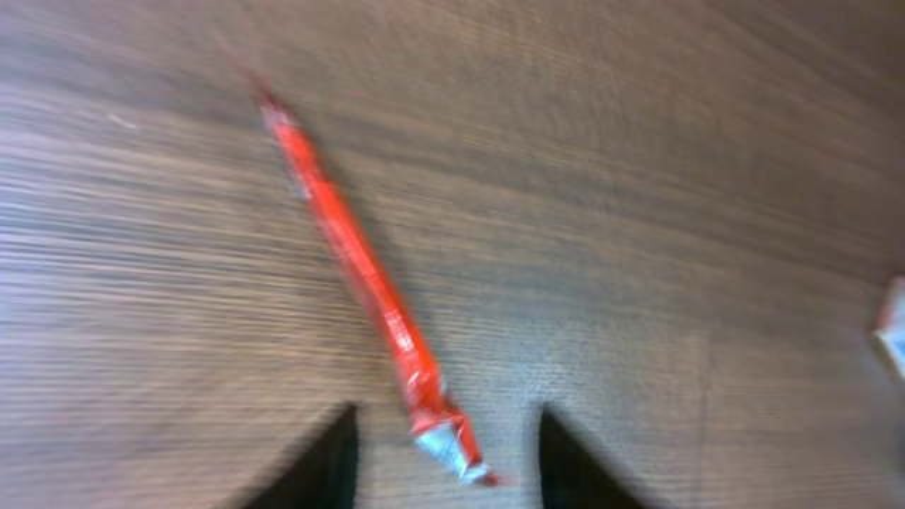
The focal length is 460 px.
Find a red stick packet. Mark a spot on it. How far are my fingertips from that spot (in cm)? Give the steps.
Where the fingertips would meet: pixel (447, 422), depth ≈ 9.5 cm
Red stick packet: pixel (441, 426), depth ≈ 16.8 cm
Ahead = object depth − fingertip depth = 16.8 − 9.5 = 7.3 cm
Right of the fingertips ≈ -0.2 cm
Down from the fingertips ≈ 2.8 cm
Straight-line distance = √(ahead² + right² + down²) = √(7.3² + (-0.2)² + 2.8²) = 7.8 cm
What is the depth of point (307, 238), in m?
0.155
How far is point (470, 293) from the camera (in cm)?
17.6
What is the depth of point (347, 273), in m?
0.159
